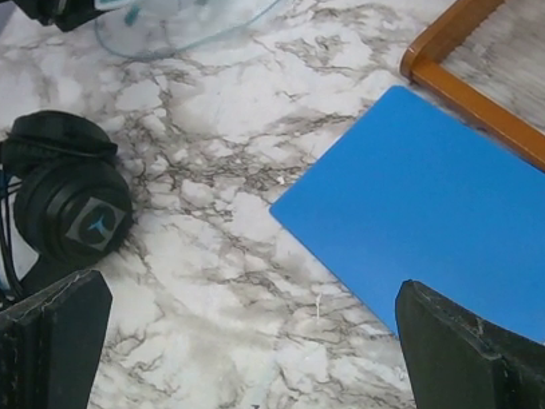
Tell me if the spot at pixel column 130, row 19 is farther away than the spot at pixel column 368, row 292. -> yes
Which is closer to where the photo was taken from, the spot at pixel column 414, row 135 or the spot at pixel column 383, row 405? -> the spot at pixel column 383, row 405
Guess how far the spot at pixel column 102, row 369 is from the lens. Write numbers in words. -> forty-six centimetres
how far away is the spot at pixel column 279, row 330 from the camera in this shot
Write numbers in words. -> forty-two centimetres
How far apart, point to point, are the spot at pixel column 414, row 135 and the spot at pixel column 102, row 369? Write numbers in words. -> thirty-four centimetres
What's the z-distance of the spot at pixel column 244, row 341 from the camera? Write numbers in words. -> forty-three centimetres
